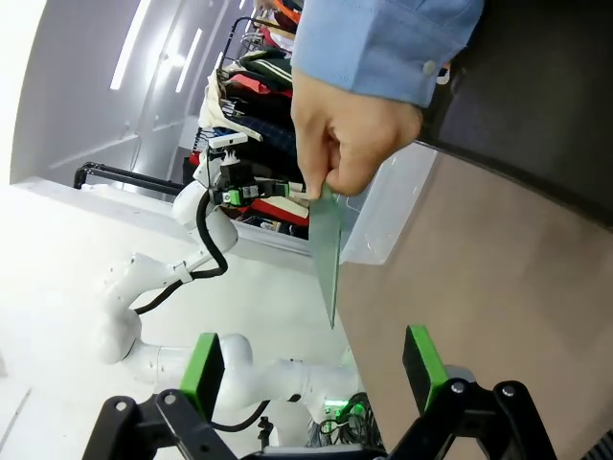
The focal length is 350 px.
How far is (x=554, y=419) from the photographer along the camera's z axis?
0.774 ft

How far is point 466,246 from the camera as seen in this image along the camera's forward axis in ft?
1.494

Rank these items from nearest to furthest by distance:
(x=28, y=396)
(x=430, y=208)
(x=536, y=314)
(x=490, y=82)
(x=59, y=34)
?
(x=536, y=314)
(x=490, y=82)
(x=430, y=208)
(x=59, y=34)
(x=28, y=396)

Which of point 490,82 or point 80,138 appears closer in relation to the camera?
point 490,82

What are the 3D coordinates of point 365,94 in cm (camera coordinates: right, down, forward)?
(3.7, -9.2, 20.6)

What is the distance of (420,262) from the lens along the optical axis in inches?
22.26

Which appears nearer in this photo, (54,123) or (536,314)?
(536,314)

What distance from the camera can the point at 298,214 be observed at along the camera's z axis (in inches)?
78.99

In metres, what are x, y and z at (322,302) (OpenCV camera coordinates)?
(0.091, 0.383, 2.039)

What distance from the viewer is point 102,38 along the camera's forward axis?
2000mm

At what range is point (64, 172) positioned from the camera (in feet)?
7.279

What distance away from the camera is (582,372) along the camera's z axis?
22.7 cm

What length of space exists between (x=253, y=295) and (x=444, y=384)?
75.64 inches

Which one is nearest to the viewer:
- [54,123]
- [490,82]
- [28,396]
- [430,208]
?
[490,82]

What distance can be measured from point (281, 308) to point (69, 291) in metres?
1.378

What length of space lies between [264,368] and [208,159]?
532 mm

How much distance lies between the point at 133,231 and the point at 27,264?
35.48 inches

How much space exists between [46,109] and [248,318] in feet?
6.247

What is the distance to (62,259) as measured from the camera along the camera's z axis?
1.742m

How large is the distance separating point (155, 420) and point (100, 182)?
242.6cm

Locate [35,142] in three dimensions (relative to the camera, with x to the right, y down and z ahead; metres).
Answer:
(-1.751, -0.619, 1.678)

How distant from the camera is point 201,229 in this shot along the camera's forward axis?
26.44 inches

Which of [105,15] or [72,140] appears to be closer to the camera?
[105,15]
